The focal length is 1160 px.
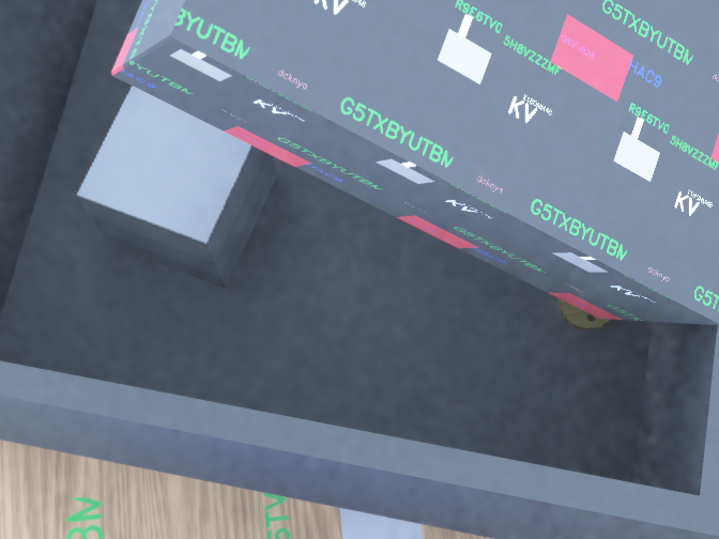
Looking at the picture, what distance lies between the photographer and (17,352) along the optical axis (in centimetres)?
50.0

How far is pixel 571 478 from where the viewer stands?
0.361 metres

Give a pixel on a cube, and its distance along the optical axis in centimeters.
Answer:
(177, 188), 46.0 centimeters

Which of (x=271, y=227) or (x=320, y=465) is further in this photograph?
(x=271, y=227)

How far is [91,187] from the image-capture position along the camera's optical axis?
46.2cm

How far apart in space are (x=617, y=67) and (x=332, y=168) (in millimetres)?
93

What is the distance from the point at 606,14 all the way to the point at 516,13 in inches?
1.29

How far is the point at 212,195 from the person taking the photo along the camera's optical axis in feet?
1.507

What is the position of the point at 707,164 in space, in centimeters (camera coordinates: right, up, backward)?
(11.1, 3.4, -37.2)

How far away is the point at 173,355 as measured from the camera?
0.498 metres

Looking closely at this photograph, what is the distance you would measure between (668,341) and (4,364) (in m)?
0.248

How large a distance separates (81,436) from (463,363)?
0.162 metres

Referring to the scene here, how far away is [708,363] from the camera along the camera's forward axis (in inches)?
14.90

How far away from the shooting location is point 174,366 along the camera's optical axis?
496 mm

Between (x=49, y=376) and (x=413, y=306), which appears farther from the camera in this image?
(x=413, y=306)

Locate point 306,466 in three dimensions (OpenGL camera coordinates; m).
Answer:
(-0.018, -0.066, -0.388)

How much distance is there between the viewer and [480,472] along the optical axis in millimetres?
362
